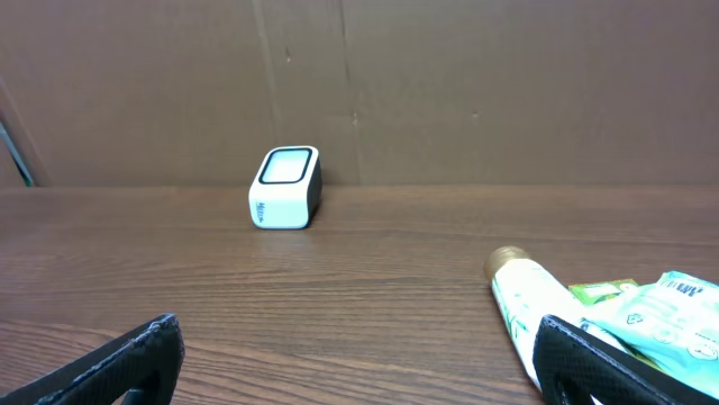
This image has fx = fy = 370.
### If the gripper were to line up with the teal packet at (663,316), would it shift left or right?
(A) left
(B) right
(B)

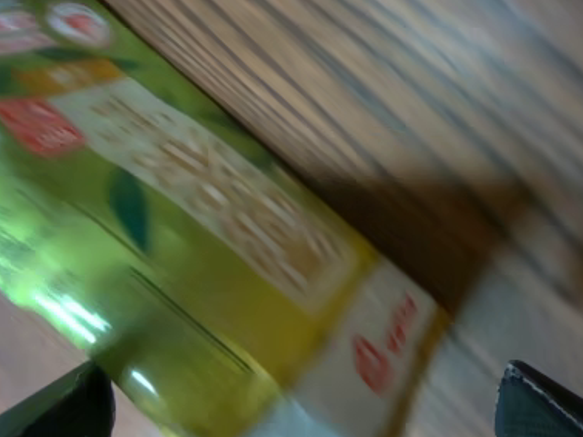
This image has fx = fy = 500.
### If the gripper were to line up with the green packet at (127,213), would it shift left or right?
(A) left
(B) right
(A)

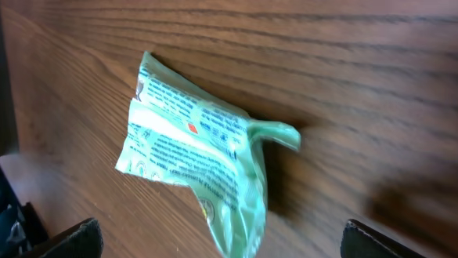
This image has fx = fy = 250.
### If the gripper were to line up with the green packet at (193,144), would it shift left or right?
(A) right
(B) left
(B)

